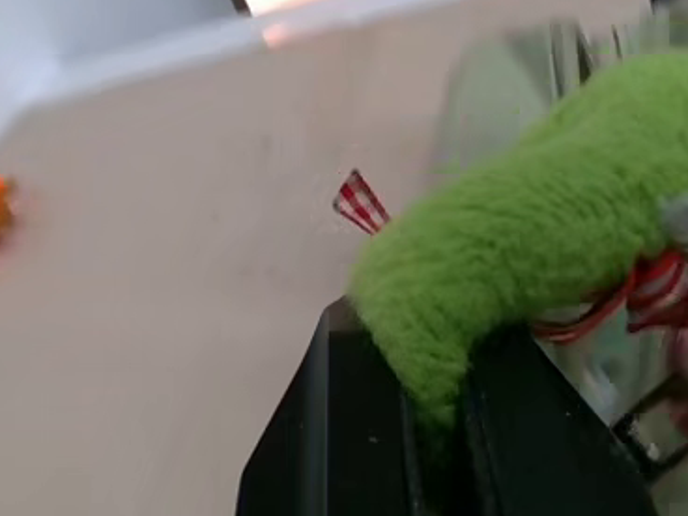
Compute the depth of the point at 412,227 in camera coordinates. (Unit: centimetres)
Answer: 8.0 centimetres.
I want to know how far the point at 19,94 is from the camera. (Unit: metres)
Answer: 0.817 metres.
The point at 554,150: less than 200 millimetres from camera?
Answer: Yes.
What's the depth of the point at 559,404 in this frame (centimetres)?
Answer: 6.5 centimetres.
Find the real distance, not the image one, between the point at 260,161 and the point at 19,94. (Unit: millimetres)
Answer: 438 millimetres.
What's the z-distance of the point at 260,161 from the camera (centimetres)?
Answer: 52.3 centimetres.
